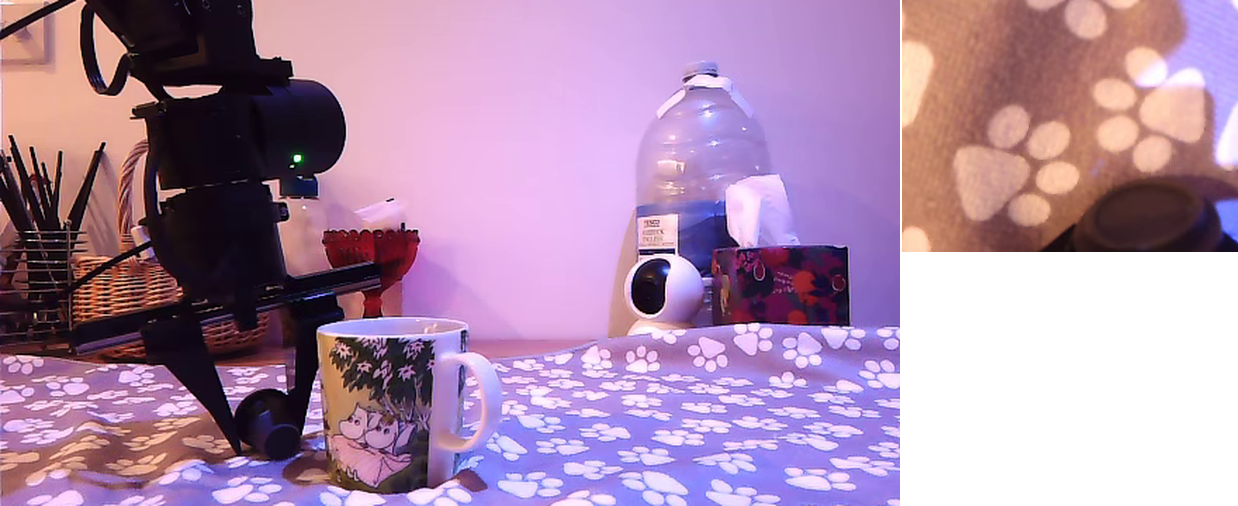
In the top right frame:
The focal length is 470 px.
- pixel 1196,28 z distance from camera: 12 cm
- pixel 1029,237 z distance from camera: 13 cm
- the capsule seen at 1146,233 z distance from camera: 11 cm
